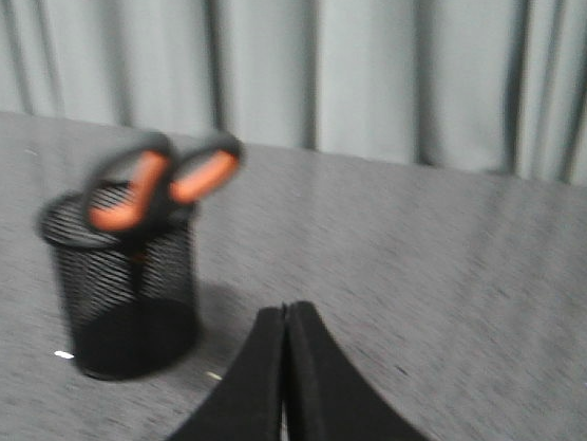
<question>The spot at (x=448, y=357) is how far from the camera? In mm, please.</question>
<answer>Maybe 327 mm.</answer>
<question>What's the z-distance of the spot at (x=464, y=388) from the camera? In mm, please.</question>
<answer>I'd estimate 305 mm.</answer>
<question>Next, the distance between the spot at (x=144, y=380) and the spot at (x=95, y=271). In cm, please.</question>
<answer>Estimated: 7.8 cm.</answer>
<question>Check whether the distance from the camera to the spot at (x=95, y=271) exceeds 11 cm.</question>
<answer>Yes</answer>
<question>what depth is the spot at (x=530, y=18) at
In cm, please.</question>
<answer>I'd estimate 55.6 cm.</answer>
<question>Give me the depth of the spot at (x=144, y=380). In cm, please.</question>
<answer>30.9 cm from the camera.</answer>
